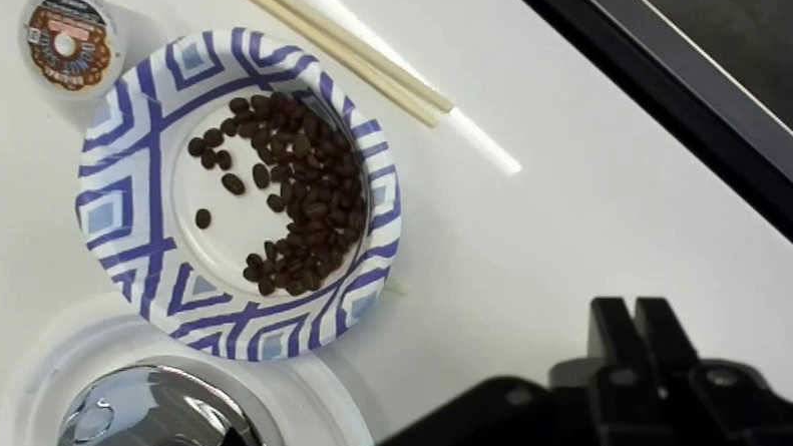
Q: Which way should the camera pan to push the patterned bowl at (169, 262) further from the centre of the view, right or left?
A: right
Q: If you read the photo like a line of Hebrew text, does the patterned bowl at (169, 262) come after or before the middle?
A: after
